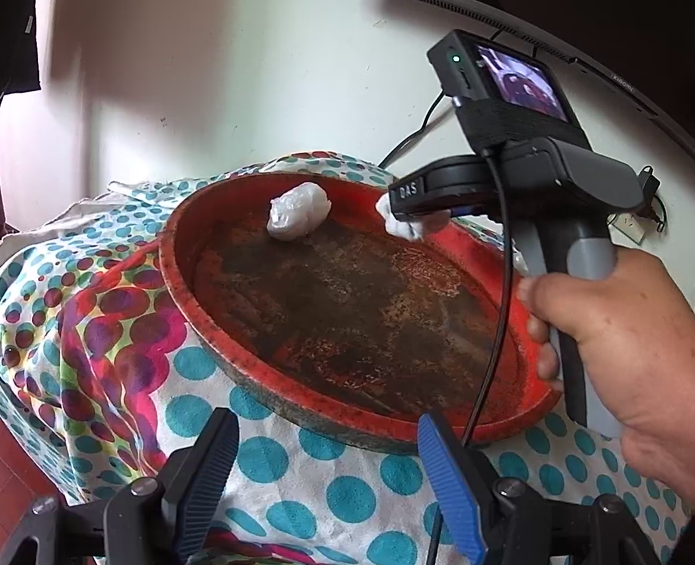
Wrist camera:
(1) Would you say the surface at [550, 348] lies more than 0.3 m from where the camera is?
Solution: no
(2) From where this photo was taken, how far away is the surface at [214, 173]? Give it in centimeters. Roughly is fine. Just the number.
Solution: 66
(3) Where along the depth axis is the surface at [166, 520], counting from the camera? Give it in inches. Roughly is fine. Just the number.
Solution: 2
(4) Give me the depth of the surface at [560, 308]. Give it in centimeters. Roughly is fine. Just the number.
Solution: 13
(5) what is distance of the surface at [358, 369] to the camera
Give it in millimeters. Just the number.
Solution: 223
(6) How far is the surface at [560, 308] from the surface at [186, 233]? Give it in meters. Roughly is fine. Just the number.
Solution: 0.24
